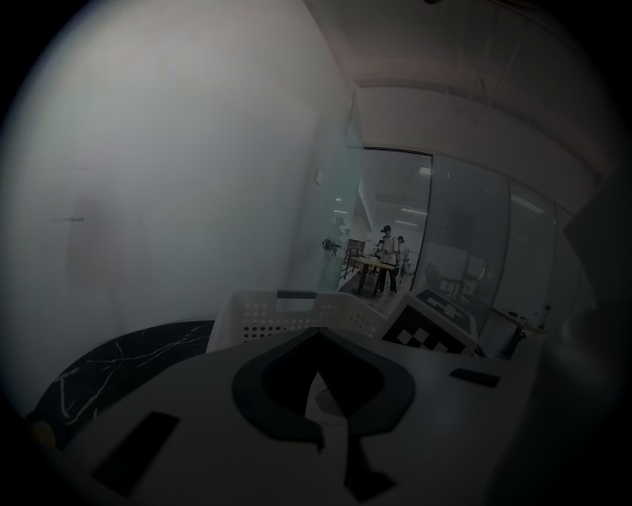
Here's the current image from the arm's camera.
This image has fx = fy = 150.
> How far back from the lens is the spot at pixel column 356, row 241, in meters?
~3.147m
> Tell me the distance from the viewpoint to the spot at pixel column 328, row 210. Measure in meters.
~1.192m
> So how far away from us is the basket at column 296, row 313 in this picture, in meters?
~0.281m
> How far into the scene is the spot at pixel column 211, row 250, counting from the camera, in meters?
~0.435m
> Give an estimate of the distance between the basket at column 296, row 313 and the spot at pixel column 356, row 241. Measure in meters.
~3.038m
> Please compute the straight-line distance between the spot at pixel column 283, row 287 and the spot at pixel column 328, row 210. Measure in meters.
~0.711m
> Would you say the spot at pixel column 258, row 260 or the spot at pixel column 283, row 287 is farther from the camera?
the spot at pixel column 283, row 287
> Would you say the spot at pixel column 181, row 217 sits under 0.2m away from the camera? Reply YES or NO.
NO
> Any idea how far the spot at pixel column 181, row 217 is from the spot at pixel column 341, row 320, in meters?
~0.497m
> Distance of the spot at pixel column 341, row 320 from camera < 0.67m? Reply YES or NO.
YES
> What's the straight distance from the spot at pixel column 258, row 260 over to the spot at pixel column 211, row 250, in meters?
~0.228m
